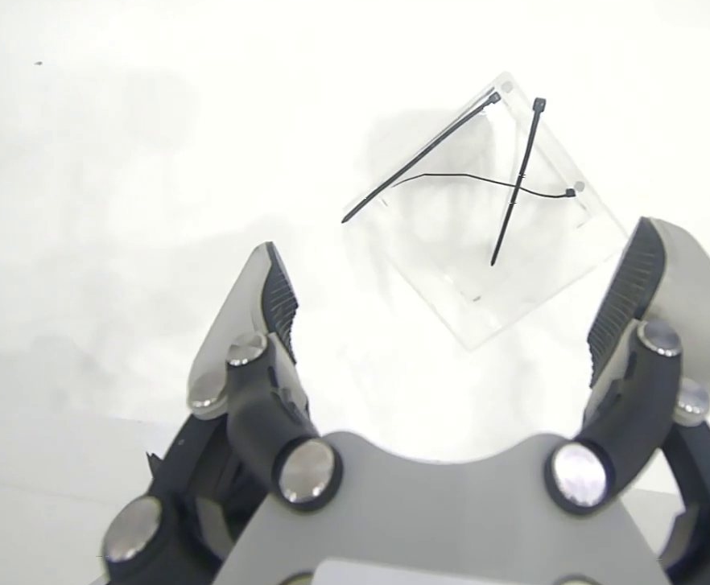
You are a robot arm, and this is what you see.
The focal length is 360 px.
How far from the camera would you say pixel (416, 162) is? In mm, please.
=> about 183 millimeters
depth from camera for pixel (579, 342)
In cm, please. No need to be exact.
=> about 20 centimeters
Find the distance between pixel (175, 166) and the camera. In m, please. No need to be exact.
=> about 0.23 meters
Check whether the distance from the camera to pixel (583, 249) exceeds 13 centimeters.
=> yes
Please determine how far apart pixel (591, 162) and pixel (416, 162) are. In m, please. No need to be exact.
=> about 0.09 meters
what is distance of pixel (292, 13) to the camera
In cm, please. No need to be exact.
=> about 17 centimeters
